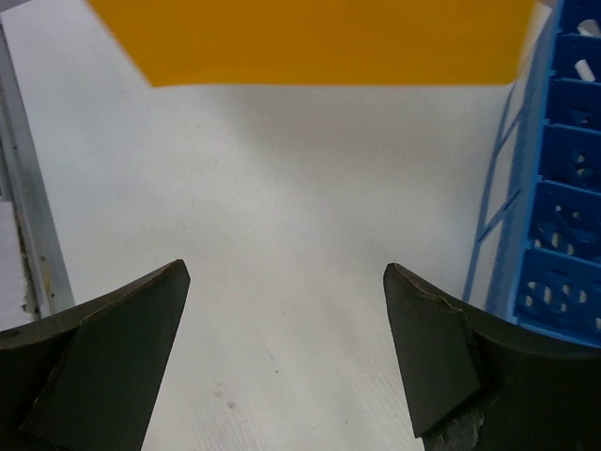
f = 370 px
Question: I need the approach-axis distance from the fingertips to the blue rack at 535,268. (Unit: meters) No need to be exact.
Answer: About 0.05 m.

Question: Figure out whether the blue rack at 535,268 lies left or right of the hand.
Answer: Right.

